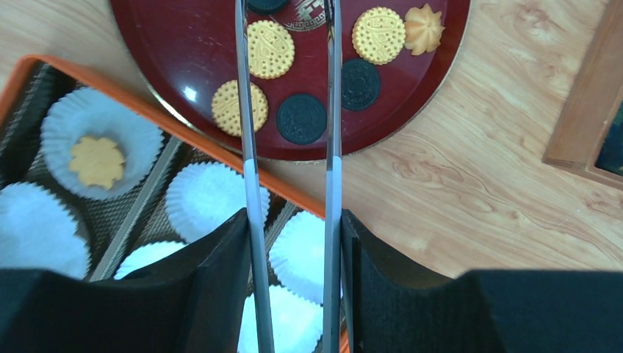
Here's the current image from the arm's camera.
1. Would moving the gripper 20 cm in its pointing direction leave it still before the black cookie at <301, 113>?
no
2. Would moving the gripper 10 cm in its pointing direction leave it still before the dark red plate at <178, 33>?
yes
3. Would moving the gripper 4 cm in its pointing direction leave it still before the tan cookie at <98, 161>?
yes
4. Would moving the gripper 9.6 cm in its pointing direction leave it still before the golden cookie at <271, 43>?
yes
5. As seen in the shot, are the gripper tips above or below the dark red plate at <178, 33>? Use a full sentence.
In the shot, the gripper tips are below the dark red plate at <178, 33>.
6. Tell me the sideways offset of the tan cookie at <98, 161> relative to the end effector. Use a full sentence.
Relative to the jaws, the side-to-side position of the tan cookie at <98, 161> is 169 mm left.
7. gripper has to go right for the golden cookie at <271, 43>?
no
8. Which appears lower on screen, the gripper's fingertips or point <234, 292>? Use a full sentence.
Point <234, 292> is lower in the 2D image.
